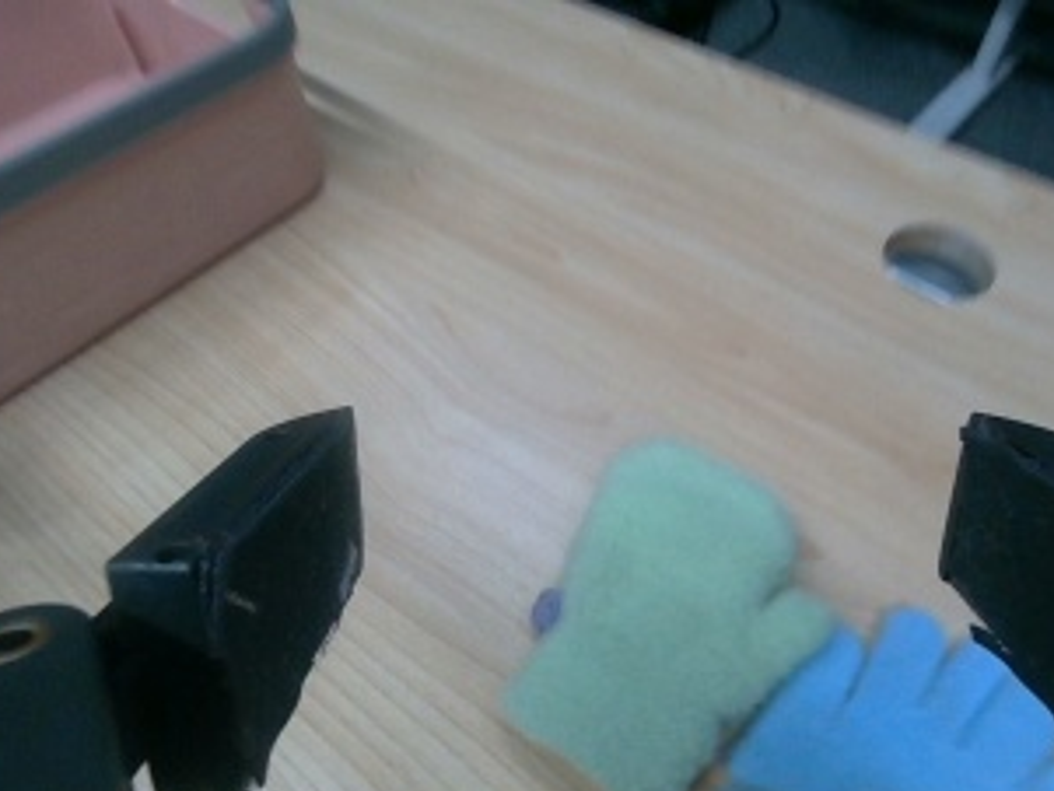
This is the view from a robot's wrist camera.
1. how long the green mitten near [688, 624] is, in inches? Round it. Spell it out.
four inches
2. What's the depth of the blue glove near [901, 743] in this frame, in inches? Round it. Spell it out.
nine inches
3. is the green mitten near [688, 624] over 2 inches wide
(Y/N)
Y
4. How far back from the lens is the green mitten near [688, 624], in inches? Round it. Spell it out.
nine inches
